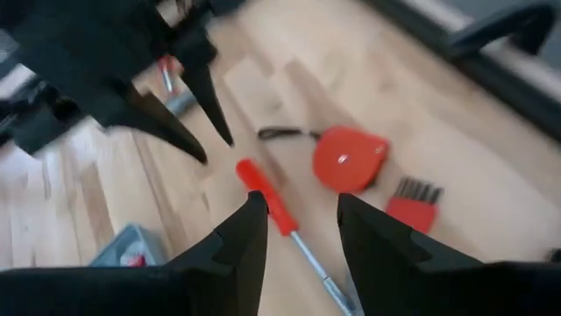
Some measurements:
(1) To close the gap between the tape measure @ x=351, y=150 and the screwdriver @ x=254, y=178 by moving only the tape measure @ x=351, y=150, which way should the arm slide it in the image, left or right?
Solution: Left
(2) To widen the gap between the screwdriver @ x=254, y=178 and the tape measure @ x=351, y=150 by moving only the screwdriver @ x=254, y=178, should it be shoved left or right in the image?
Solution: Left
